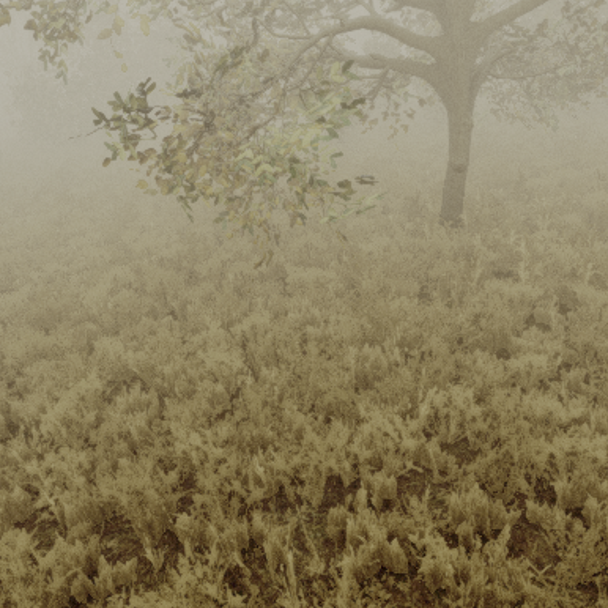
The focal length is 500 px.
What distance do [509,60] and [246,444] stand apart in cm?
900

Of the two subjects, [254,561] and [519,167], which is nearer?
[254,561]

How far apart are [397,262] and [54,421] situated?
519 centimetres

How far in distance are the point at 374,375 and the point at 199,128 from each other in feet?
11.9

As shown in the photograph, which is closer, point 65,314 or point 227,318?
point 227,318

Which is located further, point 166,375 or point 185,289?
point 185,289

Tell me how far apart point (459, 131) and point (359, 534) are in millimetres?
6649

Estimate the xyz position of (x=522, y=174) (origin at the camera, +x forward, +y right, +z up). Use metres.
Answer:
(11.16, 4.78, 2.93)

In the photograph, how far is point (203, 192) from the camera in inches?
277

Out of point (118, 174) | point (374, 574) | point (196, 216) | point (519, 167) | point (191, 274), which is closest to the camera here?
point (374, 574)

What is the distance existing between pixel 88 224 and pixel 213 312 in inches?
223

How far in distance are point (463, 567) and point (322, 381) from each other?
6.33ft

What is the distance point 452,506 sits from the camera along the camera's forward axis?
14.0ft

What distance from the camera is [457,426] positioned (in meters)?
5.21

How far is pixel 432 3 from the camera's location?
8.00 meters

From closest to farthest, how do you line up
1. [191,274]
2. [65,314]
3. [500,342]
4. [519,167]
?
1. [500,342]
2. [65,314]
3. [191,274]
4. [519,167]

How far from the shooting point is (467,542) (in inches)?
165

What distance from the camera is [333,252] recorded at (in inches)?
342

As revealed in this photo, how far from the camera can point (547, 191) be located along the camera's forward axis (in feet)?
33.5

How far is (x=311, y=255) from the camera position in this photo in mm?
8479

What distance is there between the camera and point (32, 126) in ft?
74.3

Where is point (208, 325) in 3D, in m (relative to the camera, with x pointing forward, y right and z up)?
(6.71, -1.28, -0.25)

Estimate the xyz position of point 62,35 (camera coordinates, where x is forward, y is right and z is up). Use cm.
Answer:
(574, -303, 336)
